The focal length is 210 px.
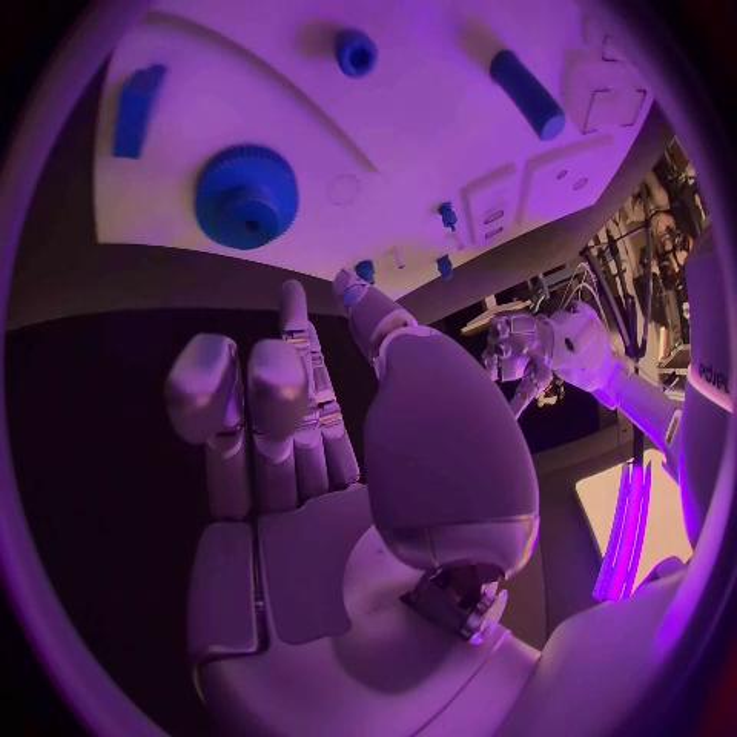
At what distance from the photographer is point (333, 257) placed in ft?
0.62

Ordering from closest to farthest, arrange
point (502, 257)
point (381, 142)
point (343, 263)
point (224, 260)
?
point (381, 142)
point (224, 260)
point (343, 263)
point (502, 257)

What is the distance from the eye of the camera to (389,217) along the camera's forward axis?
0.16 m

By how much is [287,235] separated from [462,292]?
45.2 centimetres

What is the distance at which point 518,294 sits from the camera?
132.5 cm

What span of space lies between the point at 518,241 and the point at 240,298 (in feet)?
1.34

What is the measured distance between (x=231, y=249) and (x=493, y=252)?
0.36 meters

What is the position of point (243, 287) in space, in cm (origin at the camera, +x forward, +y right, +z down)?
(18.2, -12.0, -6.5)

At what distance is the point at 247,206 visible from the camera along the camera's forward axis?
0.264 ft

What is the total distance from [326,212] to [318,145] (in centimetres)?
4.9

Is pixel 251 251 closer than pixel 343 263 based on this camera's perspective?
Yes

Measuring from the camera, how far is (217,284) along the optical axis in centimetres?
15.7

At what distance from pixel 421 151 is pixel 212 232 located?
12.6 centimetres

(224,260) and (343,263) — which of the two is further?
(343,263)

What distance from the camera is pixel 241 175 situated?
0.234 feet

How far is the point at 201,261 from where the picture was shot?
0.12m

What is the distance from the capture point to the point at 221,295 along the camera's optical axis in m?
0.17

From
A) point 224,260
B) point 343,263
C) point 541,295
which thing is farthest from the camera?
point 541,295

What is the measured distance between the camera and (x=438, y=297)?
44.2 centimetres

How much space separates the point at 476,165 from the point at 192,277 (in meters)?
0.24

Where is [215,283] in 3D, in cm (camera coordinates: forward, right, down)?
(15.4, -13.4, -6.2)

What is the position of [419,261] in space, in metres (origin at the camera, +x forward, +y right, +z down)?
(0.253, 0.075, -0.113)

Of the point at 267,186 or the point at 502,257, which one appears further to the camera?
the point at 502,257
